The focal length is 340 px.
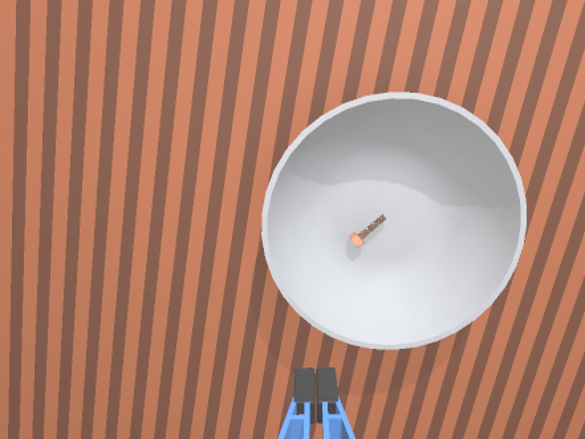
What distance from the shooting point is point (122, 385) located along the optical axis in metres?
0.250

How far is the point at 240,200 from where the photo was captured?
0.711 feet

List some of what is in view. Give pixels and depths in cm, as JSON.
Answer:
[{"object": "bowl", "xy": [425, 231], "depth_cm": 20.9}, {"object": "bolt", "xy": [366, 231], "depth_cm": 20.5}]

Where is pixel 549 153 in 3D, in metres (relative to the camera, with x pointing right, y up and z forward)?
(0.155, 0.040, 0.198)

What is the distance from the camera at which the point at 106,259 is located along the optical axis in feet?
0.757

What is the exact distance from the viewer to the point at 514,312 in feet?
0.723

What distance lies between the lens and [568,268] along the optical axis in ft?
0.695

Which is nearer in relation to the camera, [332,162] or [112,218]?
[332,162]

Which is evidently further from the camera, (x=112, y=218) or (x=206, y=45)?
(x=112, y=218)

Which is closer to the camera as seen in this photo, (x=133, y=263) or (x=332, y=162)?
(x=332, y=162)

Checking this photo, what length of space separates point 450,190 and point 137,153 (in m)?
0.190

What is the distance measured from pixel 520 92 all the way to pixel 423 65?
0.059m

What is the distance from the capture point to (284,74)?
0.654 feet

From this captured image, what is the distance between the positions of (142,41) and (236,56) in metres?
0.055

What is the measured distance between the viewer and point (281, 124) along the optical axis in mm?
205

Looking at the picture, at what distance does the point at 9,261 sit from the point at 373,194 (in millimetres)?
239

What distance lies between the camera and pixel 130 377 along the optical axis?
0.814ft

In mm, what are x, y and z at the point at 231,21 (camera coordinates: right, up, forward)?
(-34, 113, 195)
